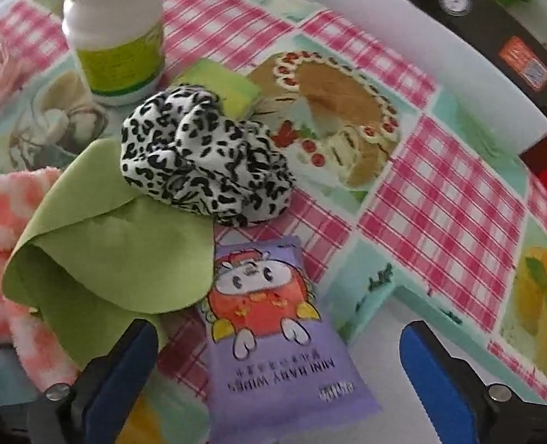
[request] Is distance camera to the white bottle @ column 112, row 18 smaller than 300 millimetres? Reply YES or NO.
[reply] YES
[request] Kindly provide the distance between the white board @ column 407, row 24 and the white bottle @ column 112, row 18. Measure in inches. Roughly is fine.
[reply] 11 inches
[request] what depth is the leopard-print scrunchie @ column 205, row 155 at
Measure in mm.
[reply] 134 millimetres
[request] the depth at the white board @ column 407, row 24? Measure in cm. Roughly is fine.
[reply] 27 centimetres
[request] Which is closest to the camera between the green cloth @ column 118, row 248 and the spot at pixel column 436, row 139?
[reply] The green cloth @ column 118, row 248
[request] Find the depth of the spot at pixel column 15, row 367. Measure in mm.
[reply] 96 millimetres
